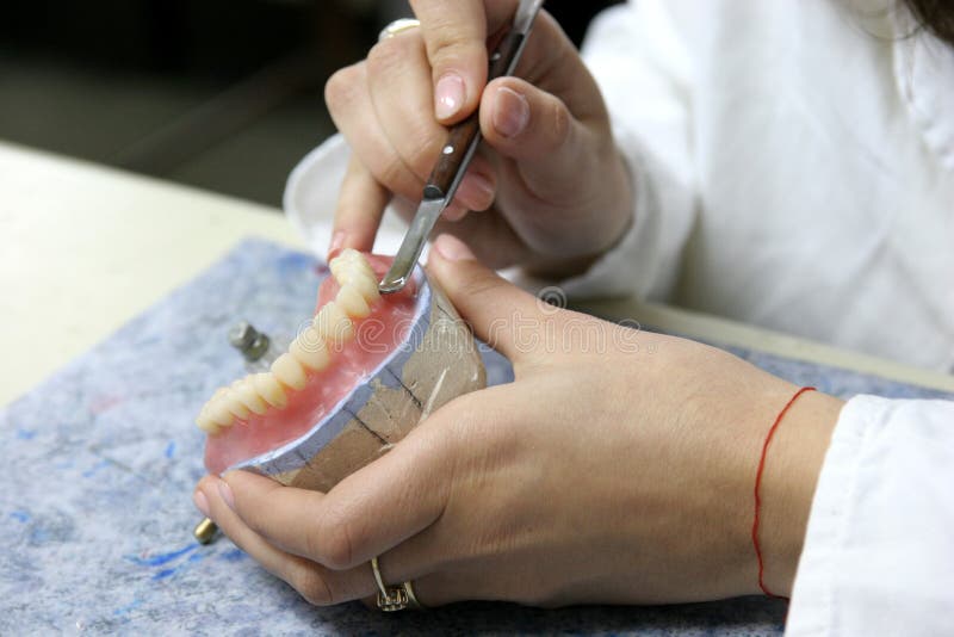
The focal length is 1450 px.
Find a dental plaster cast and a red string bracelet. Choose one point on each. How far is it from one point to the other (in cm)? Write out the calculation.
Dental plaster cast: pixel (344, 381), depth ≈ 35.4 cm
Red string bracelet: pixel (760, 484), depth ≈ 34.4 cm
Difference in the image plane ≈ 10.3 cm
Depth difference = 35.4 − 34.4 = 1.0 cm
Distance = √(difference in the image plane² + depth difference²) = √(10.3² + 1.0²) = 10.3 cm
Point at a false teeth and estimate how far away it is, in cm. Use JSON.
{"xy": [301, 348], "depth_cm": 35.2}
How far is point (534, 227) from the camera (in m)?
0.465
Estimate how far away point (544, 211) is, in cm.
45.6
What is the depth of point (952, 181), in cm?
46.6
